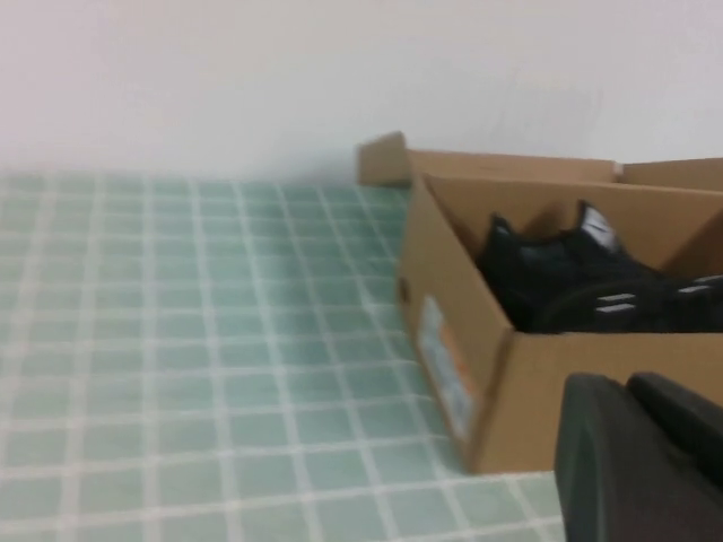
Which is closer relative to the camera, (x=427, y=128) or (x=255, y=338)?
(x=255, y=338)

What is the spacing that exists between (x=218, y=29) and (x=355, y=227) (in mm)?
238

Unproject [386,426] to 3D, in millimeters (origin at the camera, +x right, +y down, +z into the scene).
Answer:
(22, 105, 492)

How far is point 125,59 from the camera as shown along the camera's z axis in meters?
0.680

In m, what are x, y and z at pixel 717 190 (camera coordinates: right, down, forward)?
(0.338, -0.085, 0.644)

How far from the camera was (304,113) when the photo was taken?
747 mm

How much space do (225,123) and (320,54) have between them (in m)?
0.125

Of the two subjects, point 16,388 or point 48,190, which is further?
point 48,190

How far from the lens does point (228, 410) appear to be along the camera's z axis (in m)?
0.488

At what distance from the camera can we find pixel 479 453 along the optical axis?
1.477ft

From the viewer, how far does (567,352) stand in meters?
0.411

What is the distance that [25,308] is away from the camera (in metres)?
0.552

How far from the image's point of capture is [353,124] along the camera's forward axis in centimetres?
76.5

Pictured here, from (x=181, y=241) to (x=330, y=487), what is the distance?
0.320m

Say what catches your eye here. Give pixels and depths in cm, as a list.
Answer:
- box wall (531, 385): 42.2 cm
- shoe (620, 306): 49.8 cm

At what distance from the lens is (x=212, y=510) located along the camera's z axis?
418 mm

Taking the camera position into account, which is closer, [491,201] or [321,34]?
[491,201]

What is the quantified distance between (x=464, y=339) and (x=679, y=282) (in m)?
0.180
